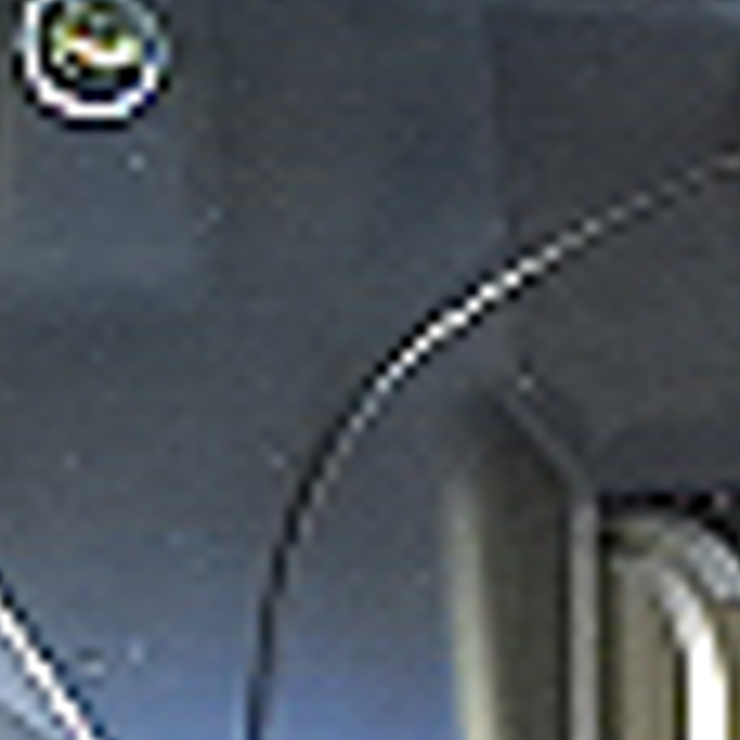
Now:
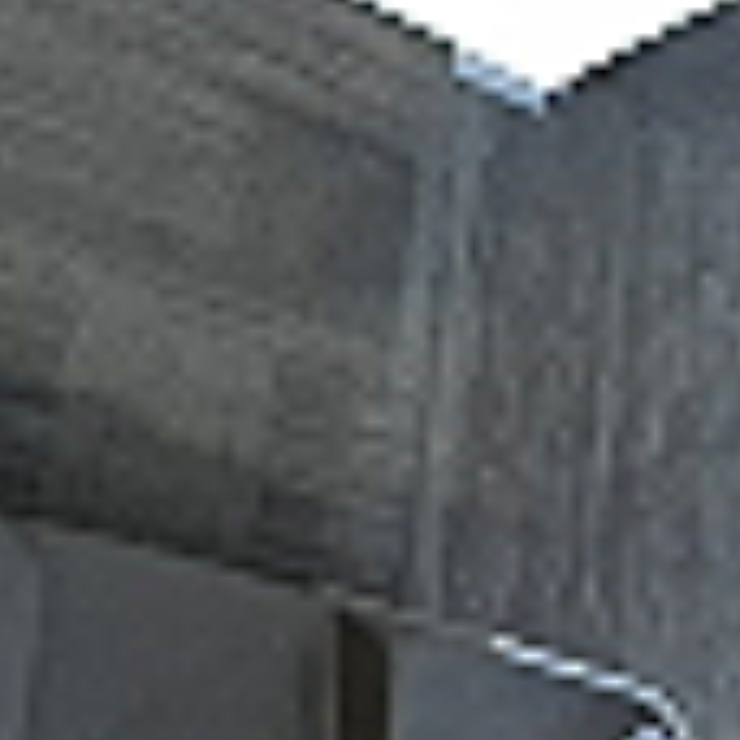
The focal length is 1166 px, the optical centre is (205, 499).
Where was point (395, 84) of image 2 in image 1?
out of view
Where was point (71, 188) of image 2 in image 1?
out of view
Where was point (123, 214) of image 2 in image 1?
out of view
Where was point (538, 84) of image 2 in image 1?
out of view
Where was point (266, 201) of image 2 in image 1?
out of view
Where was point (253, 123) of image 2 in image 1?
out of view
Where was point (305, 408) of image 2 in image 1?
out of view
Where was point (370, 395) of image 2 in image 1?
out of view
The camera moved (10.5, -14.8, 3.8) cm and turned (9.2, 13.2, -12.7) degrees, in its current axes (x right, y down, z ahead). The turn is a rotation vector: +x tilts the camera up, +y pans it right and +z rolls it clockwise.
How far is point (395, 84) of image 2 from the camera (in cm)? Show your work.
Same point in image 1: out of view, so can't triangulate
Depth ≈ 98.4 cm
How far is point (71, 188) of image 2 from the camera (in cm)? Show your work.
Same point in image 1: out of view, so can't triangulate
Depth ≈ 82.4 cm
